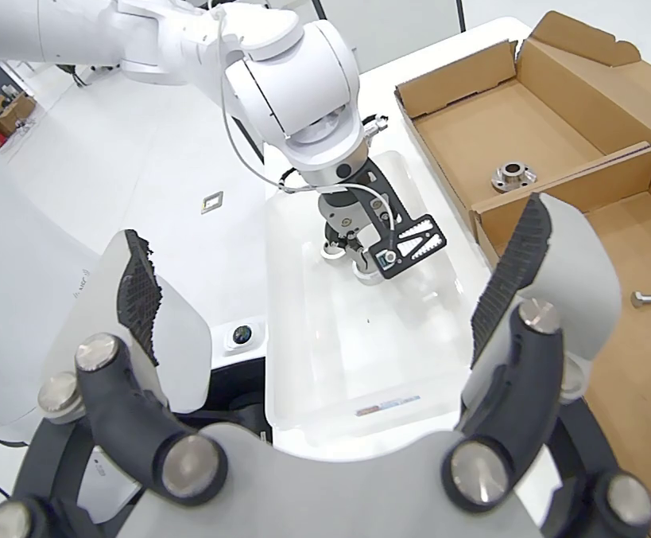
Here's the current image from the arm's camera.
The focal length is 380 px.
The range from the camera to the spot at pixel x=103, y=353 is 0.080 metres.
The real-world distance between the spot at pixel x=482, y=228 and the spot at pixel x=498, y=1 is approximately 2.473 metres.
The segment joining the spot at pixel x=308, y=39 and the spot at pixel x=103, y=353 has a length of 0.283 metres.
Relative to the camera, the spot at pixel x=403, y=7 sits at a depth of 0.926 metres.
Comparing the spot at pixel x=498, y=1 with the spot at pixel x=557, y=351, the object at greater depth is the spot at pixel x=498, y=1.
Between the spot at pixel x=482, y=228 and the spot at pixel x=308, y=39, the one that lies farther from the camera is the spot at pixel x=482, y=228.
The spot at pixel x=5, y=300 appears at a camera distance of 0.364 metres.
